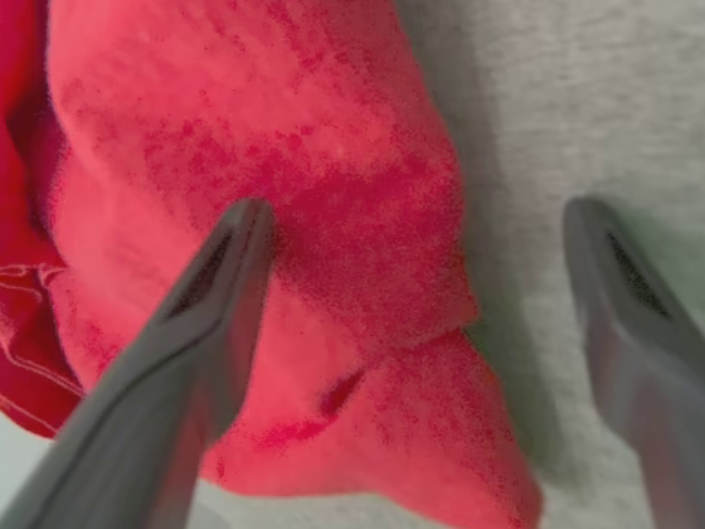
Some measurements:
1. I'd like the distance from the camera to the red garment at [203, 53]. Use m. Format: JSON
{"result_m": 0.112}
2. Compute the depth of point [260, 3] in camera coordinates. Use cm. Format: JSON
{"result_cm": 10.4}
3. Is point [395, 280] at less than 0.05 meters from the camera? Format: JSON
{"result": false}
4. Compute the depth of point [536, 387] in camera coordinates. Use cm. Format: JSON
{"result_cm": 12.1}
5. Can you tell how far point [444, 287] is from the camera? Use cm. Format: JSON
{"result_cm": 11.6}
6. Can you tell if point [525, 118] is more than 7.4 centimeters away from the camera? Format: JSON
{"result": true}
